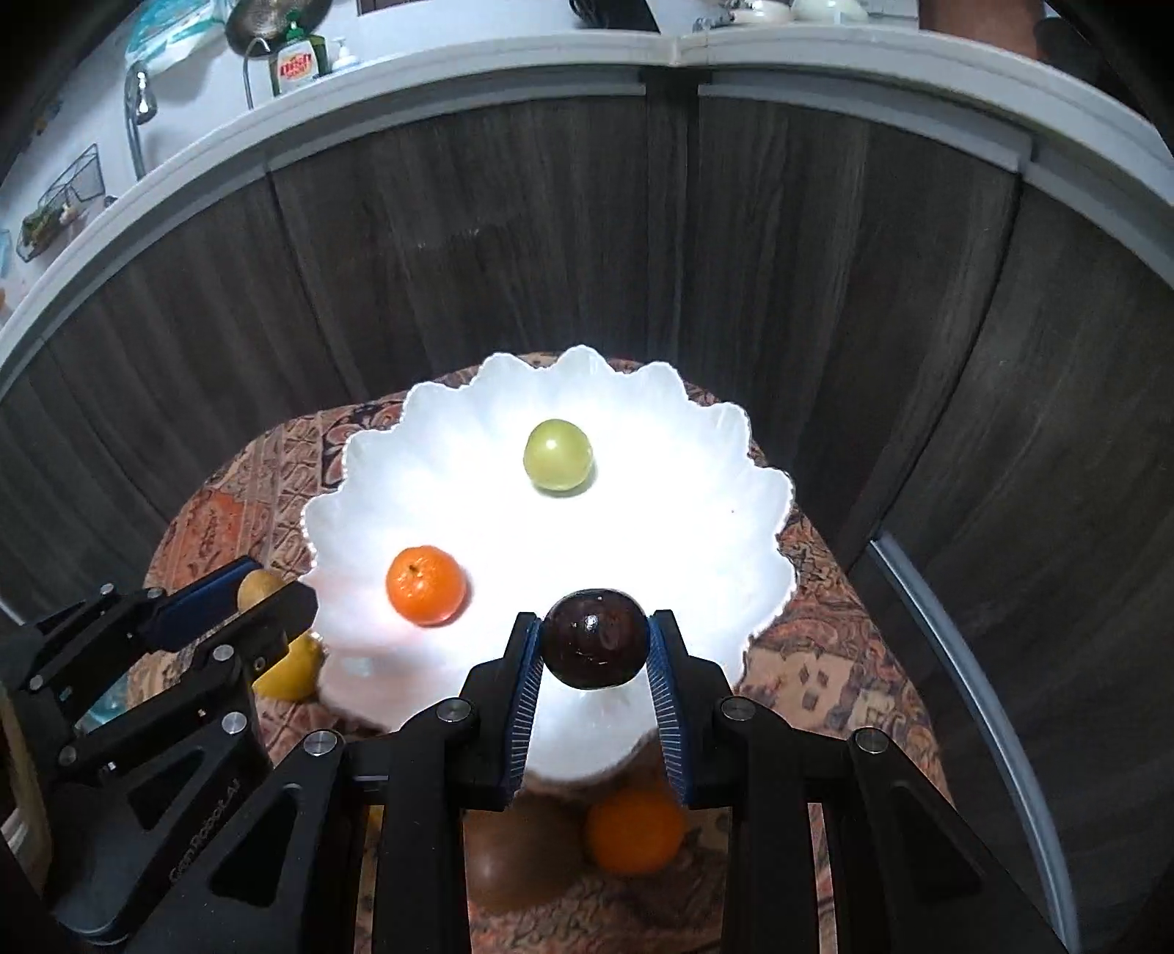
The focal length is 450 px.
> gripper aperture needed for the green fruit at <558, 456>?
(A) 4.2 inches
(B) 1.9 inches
(B) 1.9 inches
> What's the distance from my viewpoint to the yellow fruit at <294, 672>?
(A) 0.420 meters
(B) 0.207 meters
(B) 0.207 meters
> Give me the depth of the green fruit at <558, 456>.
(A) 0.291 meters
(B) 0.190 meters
(A) 0.291 meters
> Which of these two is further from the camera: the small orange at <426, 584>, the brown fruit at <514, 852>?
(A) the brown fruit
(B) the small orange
(B) the small orange
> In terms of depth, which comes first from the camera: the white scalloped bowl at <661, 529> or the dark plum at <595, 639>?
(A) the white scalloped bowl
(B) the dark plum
(B) the dark plum
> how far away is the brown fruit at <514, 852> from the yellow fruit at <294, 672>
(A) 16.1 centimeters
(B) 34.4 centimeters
(A) 16.1 centimeters
